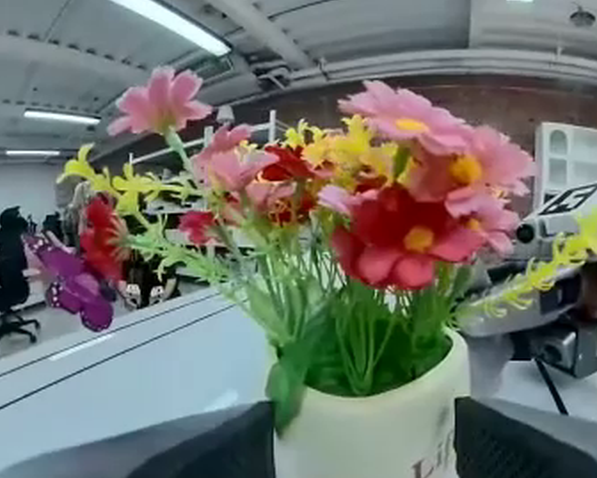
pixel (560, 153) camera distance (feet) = 5.8
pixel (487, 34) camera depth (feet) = 6.7
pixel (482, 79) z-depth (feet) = 7.6
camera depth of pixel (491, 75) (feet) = 7.5
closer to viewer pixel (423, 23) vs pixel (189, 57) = pixel (423, 23)
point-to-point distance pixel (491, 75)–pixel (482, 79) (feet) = 0.4
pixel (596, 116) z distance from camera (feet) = 5.5
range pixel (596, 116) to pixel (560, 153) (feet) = 2.8
